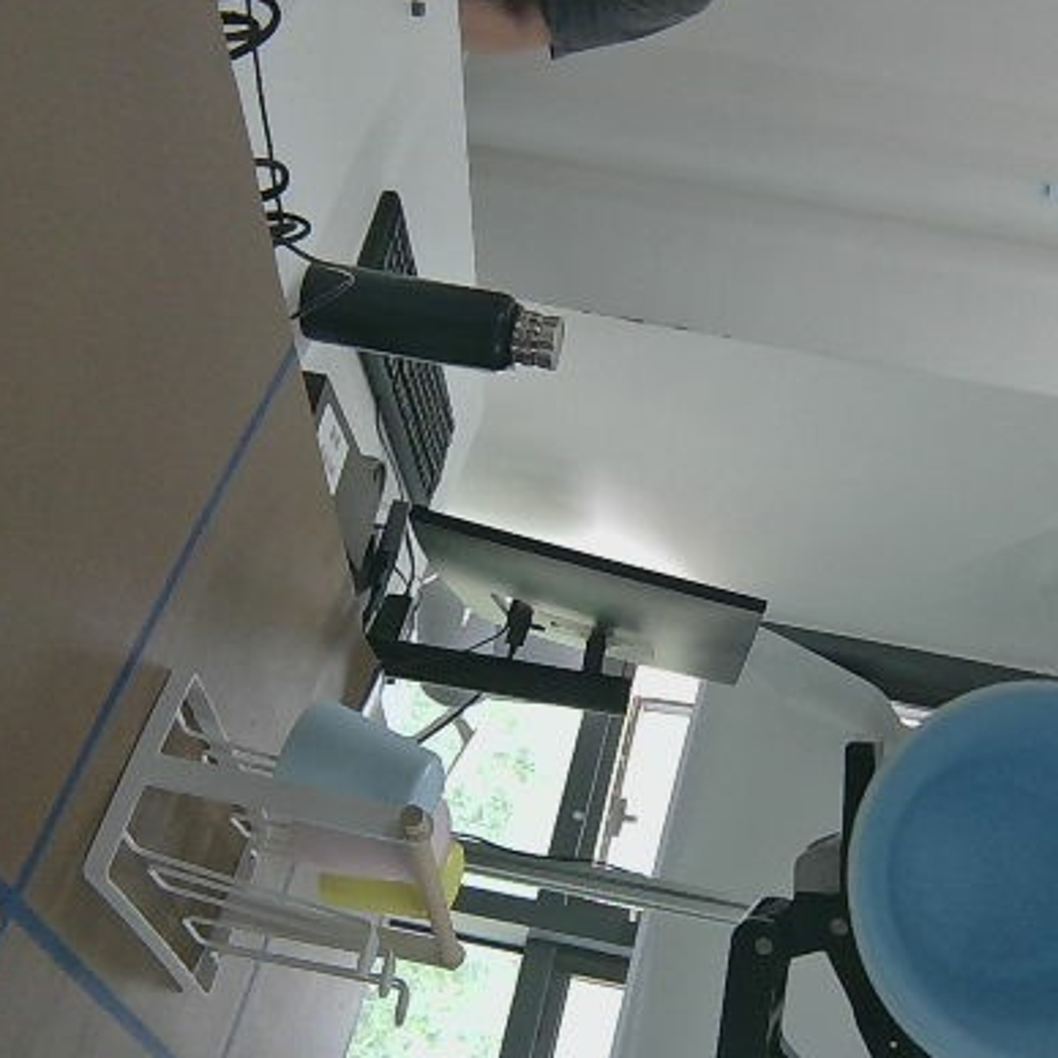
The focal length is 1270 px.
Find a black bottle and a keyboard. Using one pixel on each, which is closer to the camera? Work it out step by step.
Black bottle: pixel (353, 306), depth ≈ 108.7 cm
Keyboard: pixel (413, 402), depth ≈ 151.2 cm
Comparison: 108.7 < 151.2
Closer to the camera: black bottle
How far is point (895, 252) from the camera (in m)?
2.36
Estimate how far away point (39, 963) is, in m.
0.64
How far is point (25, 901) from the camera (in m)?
0.61
